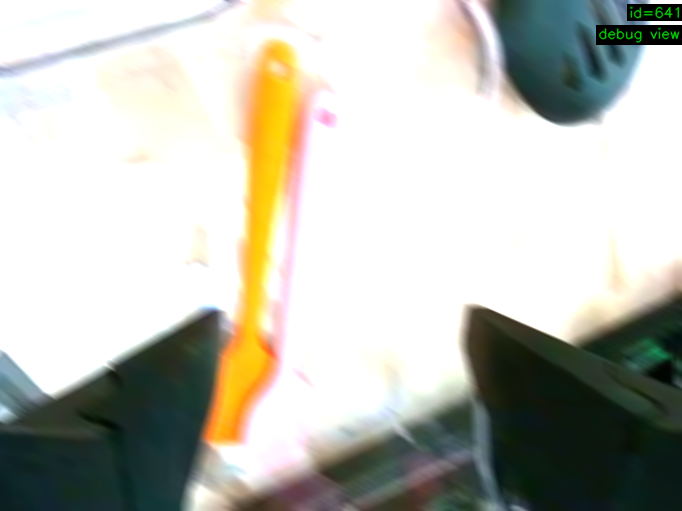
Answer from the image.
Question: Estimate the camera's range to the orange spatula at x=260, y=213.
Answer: ~20.8 cm

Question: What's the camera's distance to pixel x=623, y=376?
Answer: ~7.2 cm

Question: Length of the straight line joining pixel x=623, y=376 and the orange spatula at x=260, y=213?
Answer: ~16.1 cm

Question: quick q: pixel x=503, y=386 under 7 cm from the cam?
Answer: no

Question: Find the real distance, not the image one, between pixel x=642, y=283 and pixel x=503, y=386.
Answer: ~25.8 cm

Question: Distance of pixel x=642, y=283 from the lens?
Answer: ~29.7 cm

